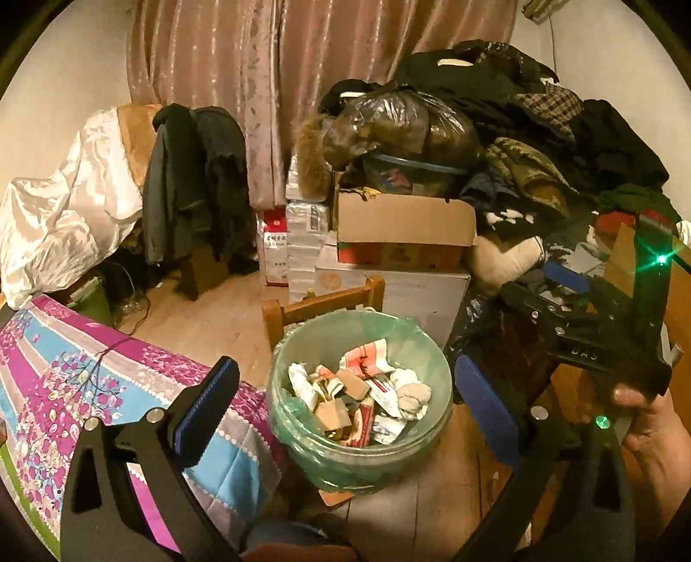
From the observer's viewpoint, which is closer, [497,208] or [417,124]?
[417,124]

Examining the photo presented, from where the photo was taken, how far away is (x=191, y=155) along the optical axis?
0.903m

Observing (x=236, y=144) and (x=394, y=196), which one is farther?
(x=236, y=144)

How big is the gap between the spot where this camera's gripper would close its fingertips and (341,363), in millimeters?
338

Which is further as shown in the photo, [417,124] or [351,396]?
[417,124]

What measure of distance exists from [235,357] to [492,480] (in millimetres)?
1105

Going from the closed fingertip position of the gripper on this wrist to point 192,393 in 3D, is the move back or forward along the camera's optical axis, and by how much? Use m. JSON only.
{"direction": "back", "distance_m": 0.051}

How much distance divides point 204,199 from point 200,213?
6.8 centimetres

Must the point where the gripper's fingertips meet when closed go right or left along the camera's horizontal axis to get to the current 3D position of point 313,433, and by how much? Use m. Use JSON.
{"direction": "left", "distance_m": 0.037}

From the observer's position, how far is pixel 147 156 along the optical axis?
1032 millimetres

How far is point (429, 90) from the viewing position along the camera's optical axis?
2.228 feet

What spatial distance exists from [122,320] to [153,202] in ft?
2.348

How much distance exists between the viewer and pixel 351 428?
35.5 centimetres

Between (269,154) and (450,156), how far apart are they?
0.887 meters

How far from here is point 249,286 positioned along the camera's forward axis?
1492 millimetres

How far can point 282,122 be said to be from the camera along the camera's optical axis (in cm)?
114.5

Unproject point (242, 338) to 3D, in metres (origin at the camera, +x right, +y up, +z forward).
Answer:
(-0.492, -0.243, 1.143)

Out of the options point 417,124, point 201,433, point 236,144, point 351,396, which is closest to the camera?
point 201,433

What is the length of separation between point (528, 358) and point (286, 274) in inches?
48.57

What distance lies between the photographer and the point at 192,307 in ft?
4.229

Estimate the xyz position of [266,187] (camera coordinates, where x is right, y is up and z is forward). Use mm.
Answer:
(-397, 476, 1181)

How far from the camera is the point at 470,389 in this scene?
9.5cm

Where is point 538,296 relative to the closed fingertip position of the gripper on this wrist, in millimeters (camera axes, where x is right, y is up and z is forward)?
(140, 27, 28)

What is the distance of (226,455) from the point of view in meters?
0.242

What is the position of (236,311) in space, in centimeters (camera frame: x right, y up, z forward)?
(-58.7, -13.4, 129.8)

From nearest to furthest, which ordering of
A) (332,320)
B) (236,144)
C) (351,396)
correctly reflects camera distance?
(351,396) → (332,320) → (236,144)

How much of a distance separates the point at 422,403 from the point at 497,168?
0.656 m
